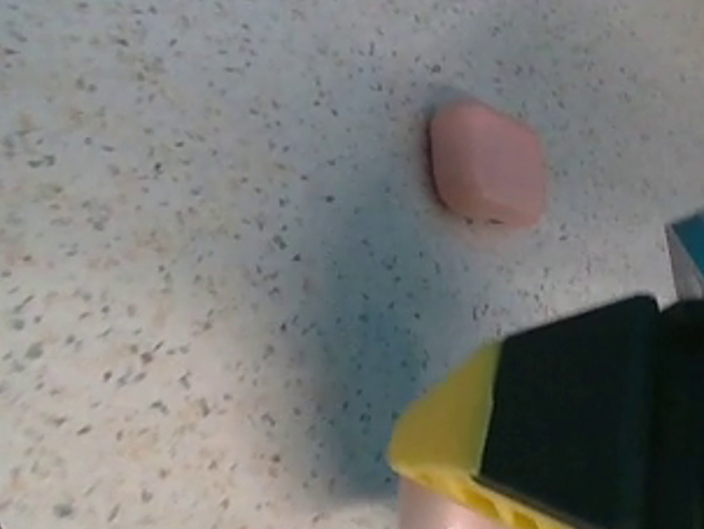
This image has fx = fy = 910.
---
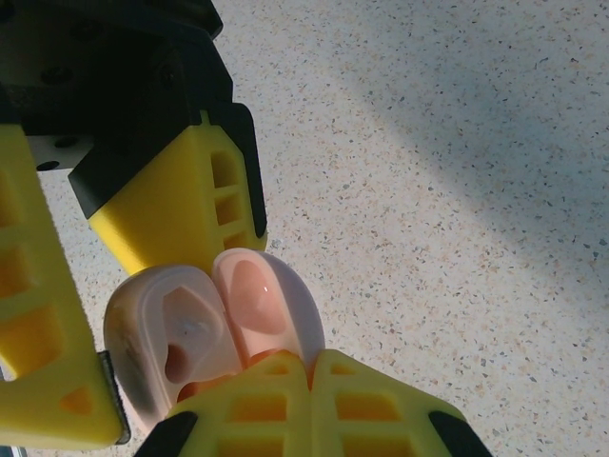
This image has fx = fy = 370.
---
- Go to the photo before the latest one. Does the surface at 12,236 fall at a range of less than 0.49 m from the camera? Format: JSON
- {"estimate": true}
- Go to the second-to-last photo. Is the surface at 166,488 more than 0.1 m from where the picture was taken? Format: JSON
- {"estimate": true}
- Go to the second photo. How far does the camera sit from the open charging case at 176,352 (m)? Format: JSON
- {"estimate_m": 0.082}
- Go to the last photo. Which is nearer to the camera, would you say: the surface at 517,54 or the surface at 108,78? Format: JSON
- {"estimate": "surface at 108,78"}
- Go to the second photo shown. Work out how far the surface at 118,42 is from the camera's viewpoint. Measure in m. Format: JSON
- {"estimate_m": 0.084}
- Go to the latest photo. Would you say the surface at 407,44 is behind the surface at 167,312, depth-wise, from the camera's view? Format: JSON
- {"estimate": true}
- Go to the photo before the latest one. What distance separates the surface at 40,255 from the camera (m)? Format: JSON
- {"estimate_m": 0.213}
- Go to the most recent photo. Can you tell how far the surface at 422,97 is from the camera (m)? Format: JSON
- {"estimate_m": 0.292}
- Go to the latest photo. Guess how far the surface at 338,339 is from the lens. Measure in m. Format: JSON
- {"estimate_m": 0.264}
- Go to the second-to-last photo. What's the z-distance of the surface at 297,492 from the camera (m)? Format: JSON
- {"estimate_m": 0.256}
